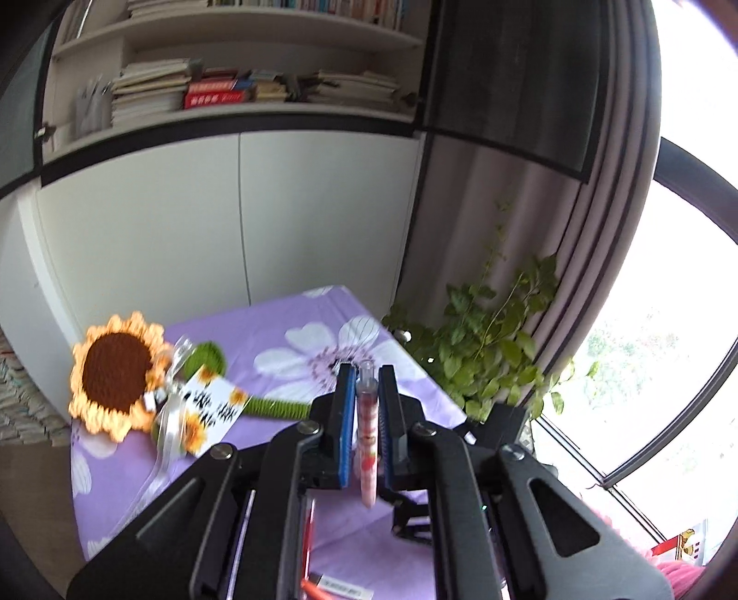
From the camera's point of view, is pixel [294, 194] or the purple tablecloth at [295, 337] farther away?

Pixel [294, 194], by depth.

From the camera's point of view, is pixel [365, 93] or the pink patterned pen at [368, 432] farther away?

Pixel [365, 93], by depth.

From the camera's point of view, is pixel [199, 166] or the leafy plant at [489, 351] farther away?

The leafy plant at [489, 351], by depth.

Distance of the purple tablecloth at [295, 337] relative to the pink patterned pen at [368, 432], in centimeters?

Around 37.1 cm.

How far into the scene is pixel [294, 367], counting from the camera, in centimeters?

That's 41.1 cm.

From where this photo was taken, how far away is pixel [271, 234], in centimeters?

About 66.7 cm.

